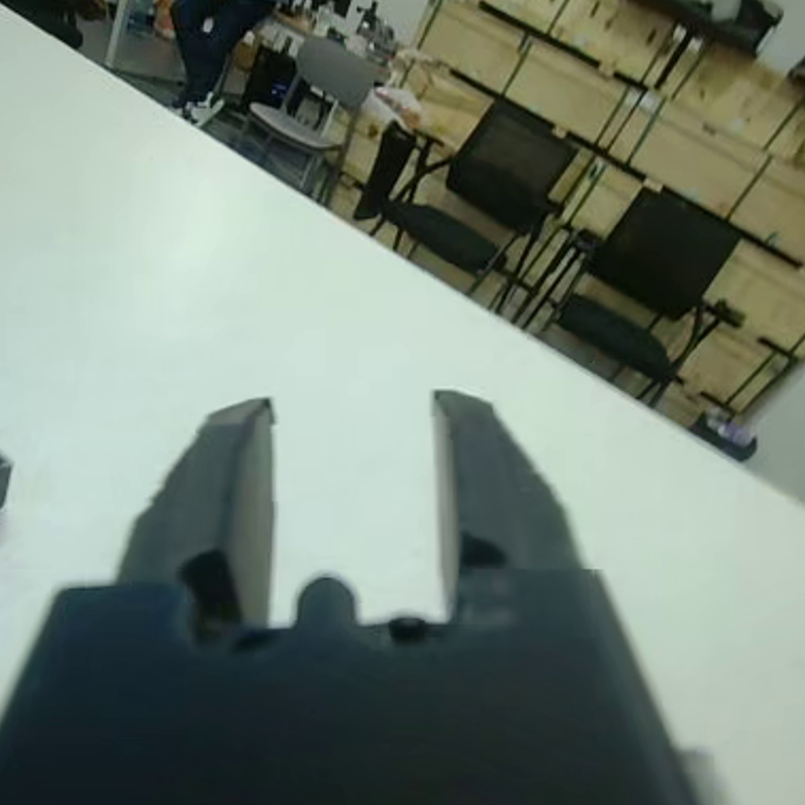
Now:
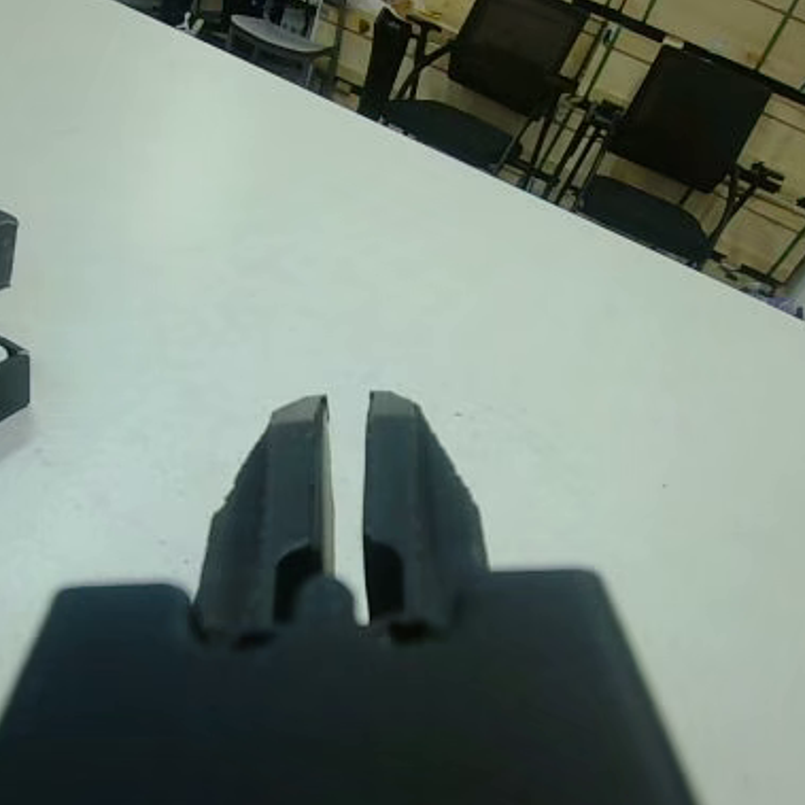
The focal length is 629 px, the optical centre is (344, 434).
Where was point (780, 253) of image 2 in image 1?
[739, 385]
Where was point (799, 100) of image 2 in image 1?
[764, 250]
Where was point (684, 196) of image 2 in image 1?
[653, 322]
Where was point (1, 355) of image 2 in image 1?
out of view
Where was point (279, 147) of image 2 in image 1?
[277, 258]
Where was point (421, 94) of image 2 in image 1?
[419, 199]
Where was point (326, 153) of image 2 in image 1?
[319, 268]
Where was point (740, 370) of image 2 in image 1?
[680, 520]
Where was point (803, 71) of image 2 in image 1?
[770, 224]
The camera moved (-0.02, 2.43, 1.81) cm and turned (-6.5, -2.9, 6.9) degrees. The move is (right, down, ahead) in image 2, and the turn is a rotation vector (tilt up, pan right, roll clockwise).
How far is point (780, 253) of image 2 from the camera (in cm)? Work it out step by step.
In image 1: (739, 385)
Lens distortion: small
Without the rotation = (739, 385) rotated by (6.5, 2.9, -6.9) degrees = (780, 257)
Disparity in y = 257 - 253 = 4 px, too small to triangulate
Depth ≈ 324.4 cm
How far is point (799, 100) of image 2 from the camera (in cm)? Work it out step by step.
In image 1: (764, 250)
Lens distortion: small
Without the rotation = (764, 250) rotated by (6.5, 2.9, -6.9) degrees = (801, 105)
Disparity in y = 105 - 100 = 5 px, too small to triangulate
Depth ≈ 304.6 cm
